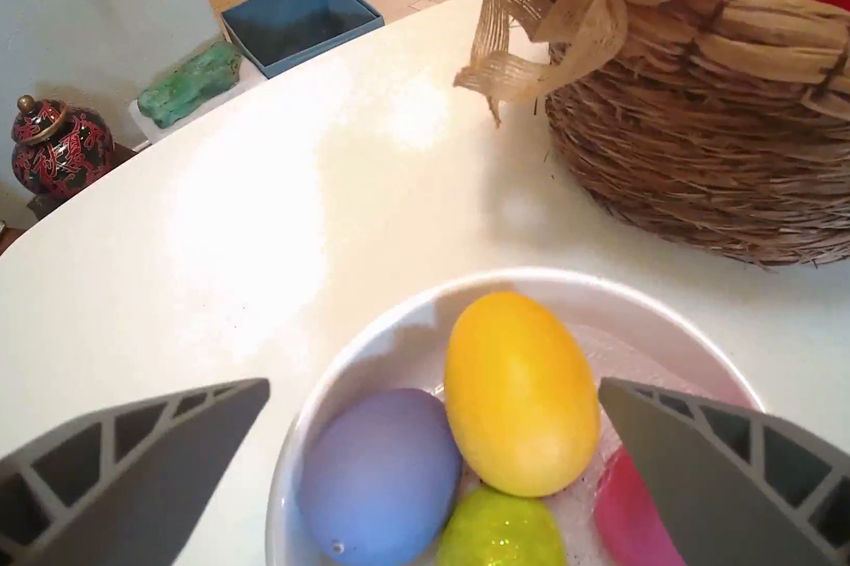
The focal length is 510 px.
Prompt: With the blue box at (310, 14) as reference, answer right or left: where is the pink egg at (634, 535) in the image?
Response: right

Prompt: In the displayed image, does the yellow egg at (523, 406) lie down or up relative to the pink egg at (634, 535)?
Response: up

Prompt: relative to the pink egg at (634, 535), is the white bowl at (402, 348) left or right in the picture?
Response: left

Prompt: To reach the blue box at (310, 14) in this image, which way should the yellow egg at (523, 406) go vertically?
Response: up

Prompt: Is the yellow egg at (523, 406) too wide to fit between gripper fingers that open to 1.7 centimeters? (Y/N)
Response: Y

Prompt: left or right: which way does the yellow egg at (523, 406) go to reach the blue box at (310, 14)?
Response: left

